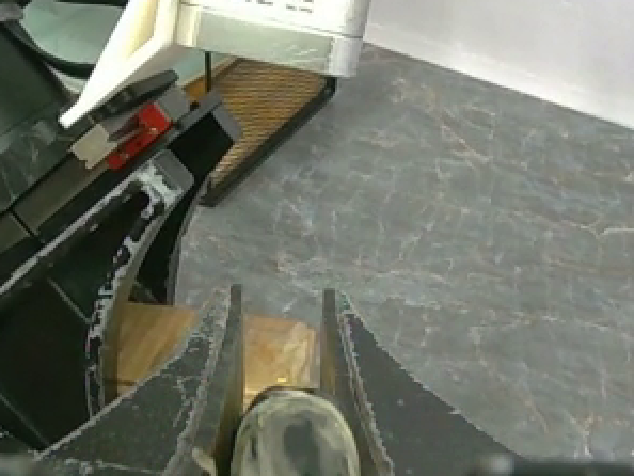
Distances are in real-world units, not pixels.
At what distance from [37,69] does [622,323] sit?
381 millimetres

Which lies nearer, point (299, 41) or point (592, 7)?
point (299, 41)

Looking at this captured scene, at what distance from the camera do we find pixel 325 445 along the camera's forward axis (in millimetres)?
95

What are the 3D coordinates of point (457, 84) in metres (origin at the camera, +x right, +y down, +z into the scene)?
(0.111, -0.122, 0.658)

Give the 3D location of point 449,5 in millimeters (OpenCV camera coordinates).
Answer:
(107, -189, 671)

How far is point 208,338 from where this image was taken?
0.126m

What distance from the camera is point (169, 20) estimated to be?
0.180m

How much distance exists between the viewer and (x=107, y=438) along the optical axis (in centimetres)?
8.8

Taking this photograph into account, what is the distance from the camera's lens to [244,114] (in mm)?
581

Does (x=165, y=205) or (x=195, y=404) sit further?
(x=165, y=205)

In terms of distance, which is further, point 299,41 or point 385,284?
point 385,284

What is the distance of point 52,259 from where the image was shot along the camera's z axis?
0.610ft

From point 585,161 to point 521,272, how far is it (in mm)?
134

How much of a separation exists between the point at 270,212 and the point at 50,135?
34.8 cm

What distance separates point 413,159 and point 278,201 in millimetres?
107

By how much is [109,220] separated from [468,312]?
1.086ft

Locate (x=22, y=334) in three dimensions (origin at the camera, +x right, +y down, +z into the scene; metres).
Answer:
(-0.070, 0.023, 0.199)

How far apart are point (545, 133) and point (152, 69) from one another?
0.479 meters

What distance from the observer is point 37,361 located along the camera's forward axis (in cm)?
20.2

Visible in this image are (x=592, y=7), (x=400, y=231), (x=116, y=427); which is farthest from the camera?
(x=592, y=7)

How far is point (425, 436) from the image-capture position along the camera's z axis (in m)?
0.089

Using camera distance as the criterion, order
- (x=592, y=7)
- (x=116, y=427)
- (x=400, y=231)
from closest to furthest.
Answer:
1. (x=116, y=427)
2. (x=400, y=231)
3. (x=592, y=7)

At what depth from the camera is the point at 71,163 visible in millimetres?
195
